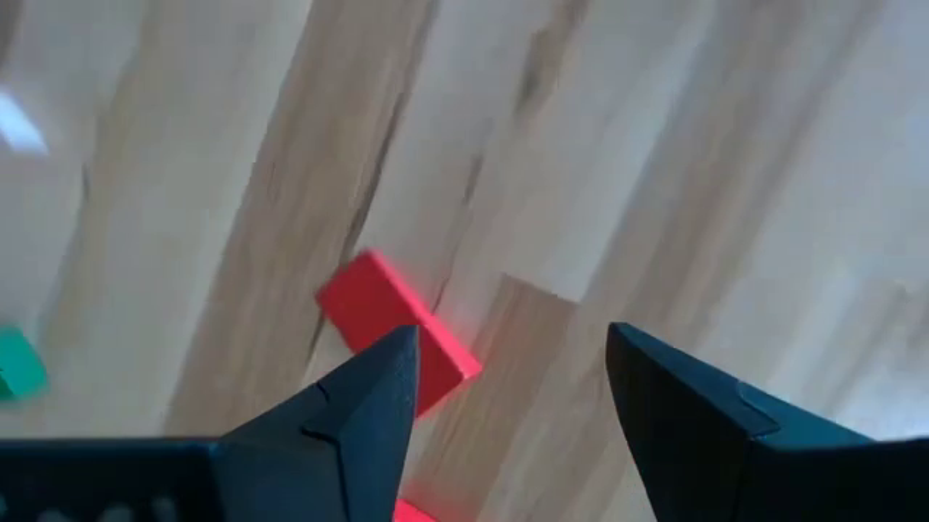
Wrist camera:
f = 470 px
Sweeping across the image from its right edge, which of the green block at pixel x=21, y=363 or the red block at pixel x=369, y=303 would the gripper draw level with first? the red block
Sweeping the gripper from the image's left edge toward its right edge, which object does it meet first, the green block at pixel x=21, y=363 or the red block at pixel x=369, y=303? the green block
